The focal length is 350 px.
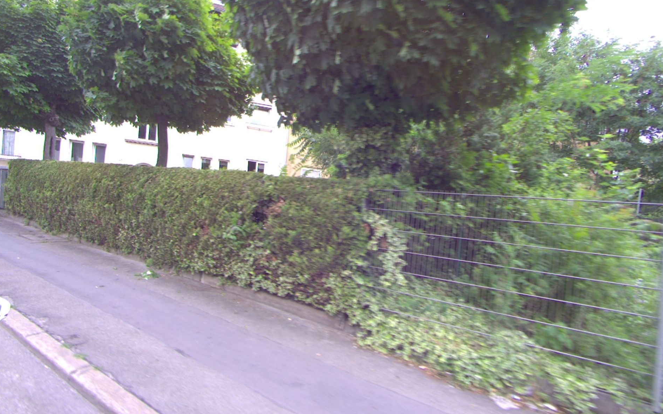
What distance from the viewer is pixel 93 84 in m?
5.78

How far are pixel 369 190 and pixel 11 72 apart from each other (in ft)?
28.2

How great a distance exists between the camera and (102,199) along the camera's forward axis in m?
6.41

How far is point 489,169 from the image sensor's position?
431 centimetres

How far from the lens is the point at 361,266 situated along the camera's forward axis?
363 cm

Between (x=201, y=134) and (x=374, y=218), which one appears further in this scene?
(x=201, y=134)

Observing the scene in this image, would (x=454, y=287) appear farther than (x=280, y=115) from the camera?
Yes

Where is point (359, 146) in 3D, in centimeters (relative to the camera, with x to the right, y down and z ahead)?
(31, -64, 382)

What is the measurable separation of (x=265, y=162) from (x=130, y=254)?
13126 mm

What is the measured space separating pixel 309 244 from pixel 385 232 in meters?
0.90

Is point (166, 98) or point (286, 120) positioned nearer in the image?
point (286, 120)

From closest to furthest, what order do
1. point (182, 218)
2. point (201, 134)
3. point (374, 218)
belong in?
point (374, 218)
point (182, 218)
point (201, 134)

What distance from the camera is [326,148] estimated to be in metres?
9.45

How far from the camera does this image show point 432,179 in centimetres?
448

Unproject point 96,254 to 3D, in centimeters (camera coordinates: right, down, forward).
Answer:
(-430, 83, 637)

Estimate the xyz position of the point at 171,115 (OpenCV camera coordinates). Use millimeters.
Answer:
(-2867, -1579, 6301)

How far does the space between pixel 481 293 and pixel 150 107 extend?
5.89 metres

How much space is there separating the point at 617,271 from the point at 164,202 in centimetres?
571

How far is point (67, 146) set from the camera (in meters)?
15.6

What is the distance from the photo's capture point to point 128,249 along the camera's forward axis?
6.15 meters

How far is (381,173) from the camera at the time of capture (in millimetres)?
4123

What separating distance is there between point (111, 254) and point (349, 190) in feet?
16.7

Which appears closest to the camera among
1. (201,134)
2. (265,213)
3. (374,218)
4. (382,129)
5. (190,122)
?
(374,218)
